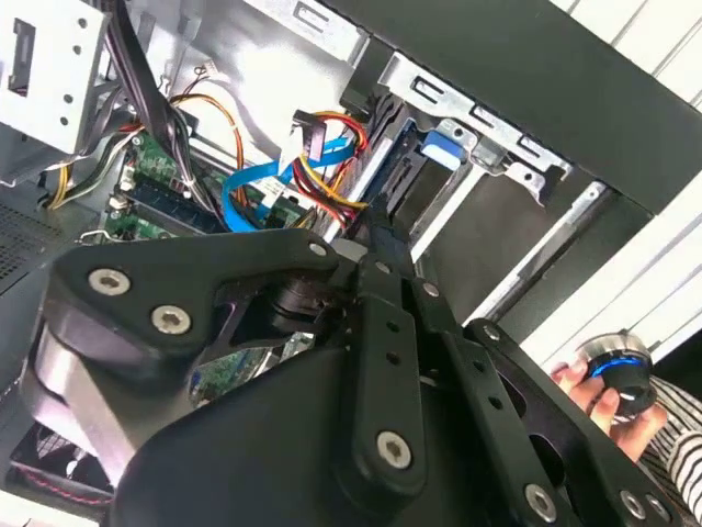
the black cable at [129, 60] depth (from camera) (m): 0.19
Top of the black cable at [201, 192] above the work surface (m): 0.08
